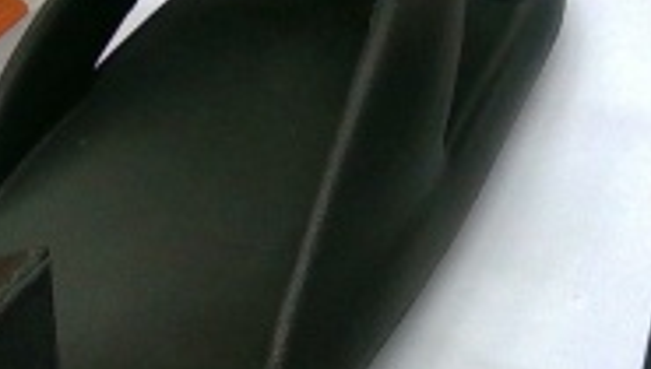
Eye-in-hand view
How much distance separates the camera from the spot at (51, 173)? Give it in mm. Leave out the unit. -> 171
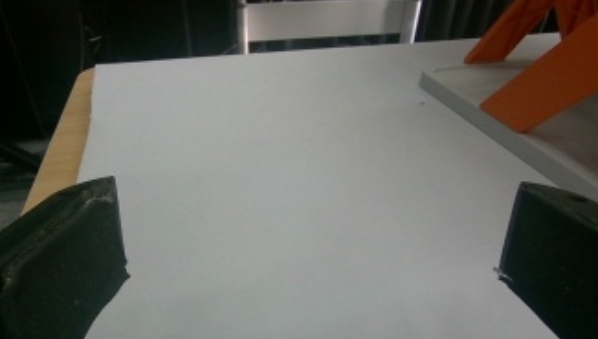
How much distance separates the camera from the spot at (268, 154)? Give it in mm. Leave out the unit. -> 247
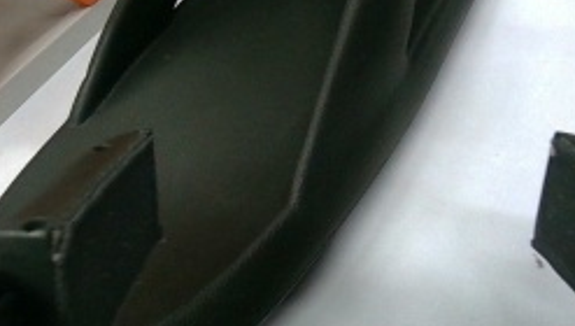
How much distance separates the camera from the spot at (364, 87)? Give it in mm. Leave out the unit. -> 139
